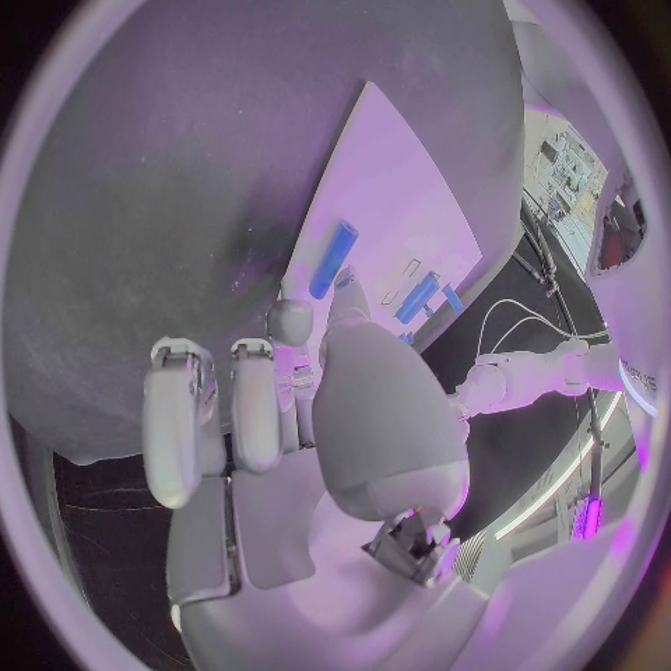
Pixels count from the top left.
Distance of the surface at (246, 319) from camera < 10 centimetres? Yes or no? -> No.
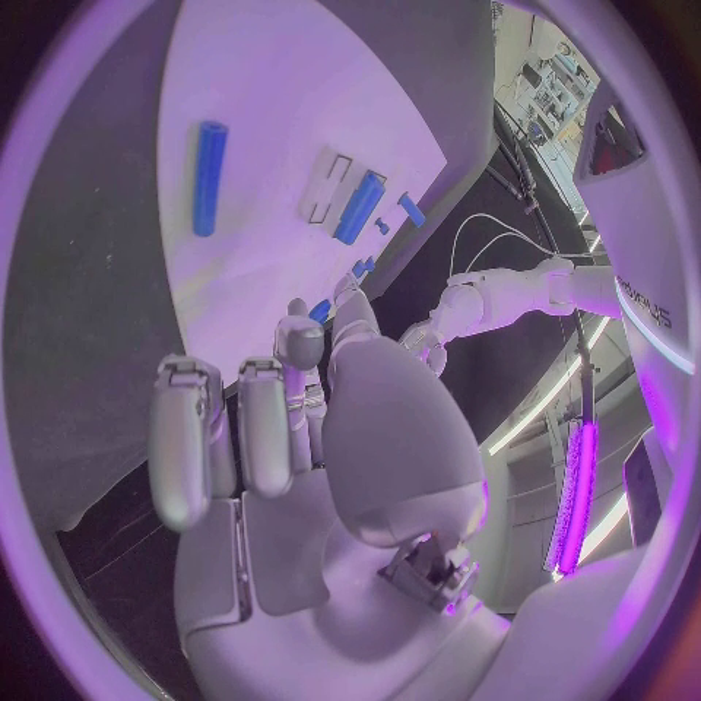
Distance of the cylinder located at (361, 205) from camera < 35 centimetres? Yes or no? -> Yes.
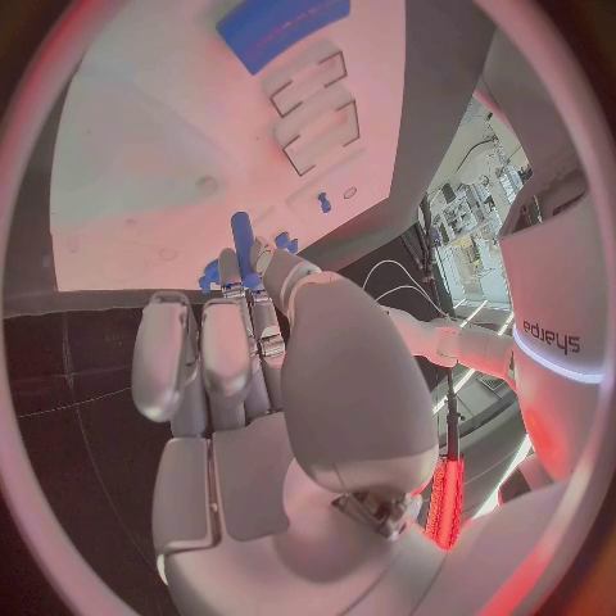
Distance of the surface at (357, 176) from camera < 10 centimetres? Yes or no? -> No.
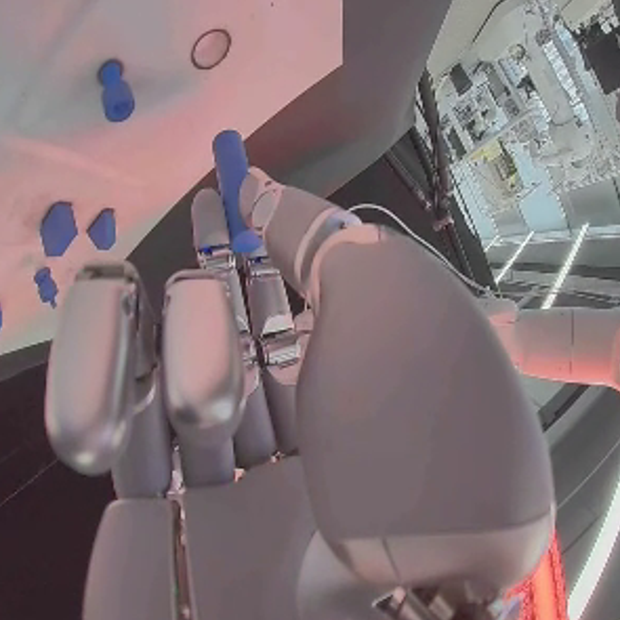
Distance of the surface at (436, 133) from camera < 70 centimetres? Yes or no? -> Yes.
